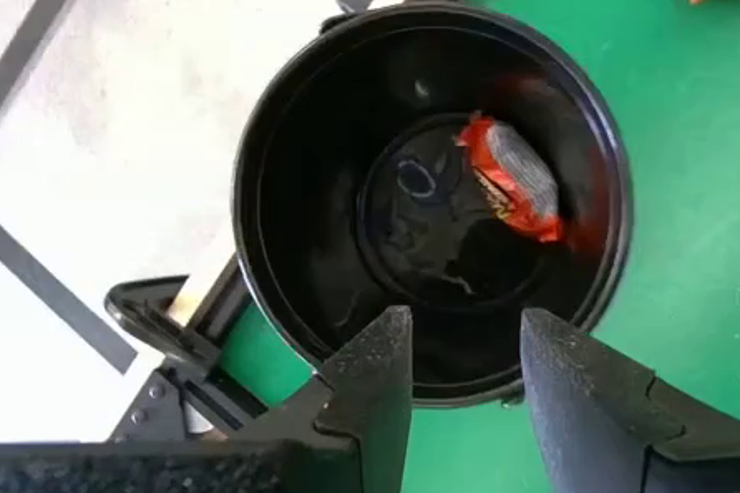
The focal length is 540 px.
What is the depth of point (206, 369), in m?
0.305
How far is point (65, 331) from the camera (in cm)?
132.1
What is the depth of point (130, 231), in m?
1.276
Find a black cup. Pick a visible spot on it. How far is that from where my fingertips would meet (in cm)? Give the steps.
Where the fingertips would meet: pixel (469, 331), depth ~ 11.0 cm
Black cup: pixel (369, 229), depth ~ 31.3 cm
Ahead = object depth - fingertip depth = 31.3 - 11.0 = 20.3 cm
Right of the fingertips ~ -3.9 cm
Down from the fingertips ~ -2.4 cm
Distance = sqrt(ahead**2 + right**2 + down**2) = sqrt(20.3**2 + (-3.9)**2 + (-2.4)**2) = 20.8 cm
